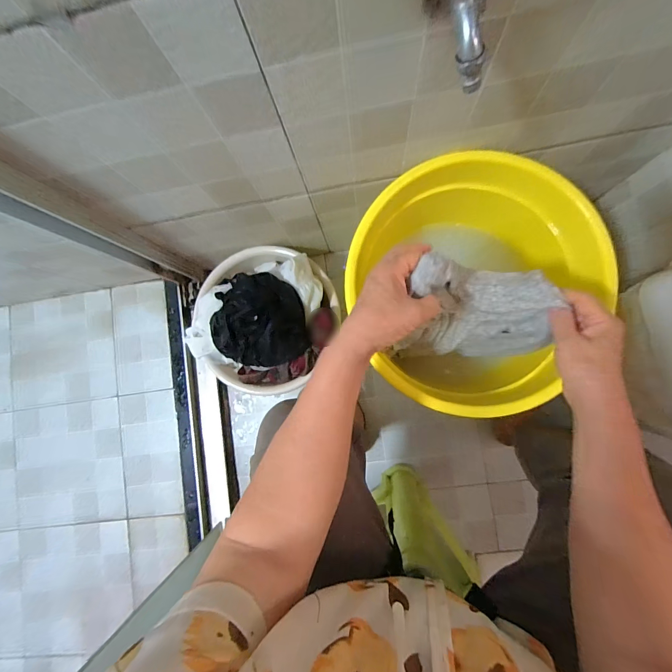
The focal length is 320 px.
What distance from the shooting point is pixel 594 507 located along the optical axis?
0.290m

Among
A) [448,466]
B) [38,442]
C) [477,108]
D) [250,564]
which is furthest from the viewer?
[38,442]

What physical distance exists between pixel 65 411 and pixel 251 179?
0.849 metres

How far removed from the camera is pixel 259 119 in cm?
36.3

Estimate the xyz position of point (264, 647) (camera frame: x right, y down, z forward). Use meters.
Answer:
(-0.045, 0.197, 0.203)

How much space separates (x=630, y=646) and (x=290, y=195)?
0.627 m

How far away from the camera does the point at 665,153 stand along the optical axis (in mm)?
541

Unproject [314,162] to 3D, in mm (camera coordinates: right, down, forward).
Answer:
(-30, -242, 448)

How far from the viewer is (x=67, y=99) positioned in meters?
0.313

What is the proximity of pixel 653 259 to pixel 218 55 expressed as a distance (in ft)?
2.472

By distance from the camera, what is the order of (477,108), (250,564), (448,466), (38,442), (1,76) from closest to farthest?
(250,564) < (1,76) < (477,108) < (448,466) < (38,442)

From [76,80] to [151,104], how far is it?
60 millimetres

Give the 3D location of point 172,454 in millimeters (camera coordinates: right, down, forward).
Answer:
(-398, 289, 781)

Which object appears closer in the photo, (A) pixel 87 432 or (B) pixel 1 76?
(B) pixel 1 76

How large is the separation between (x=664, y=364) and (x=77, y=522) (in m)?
1.238

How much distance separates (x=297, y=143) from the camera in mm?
407

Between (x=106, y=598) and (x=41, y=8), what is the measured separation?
3.557ft

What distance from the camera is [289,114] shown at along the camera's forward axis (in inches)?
14.29

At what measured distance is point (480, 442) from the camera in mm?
757

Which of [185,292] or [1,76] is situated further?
[185,292]

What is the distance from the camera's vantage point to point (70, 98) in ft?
1.024

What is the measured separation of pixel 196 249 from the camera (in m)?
0.685
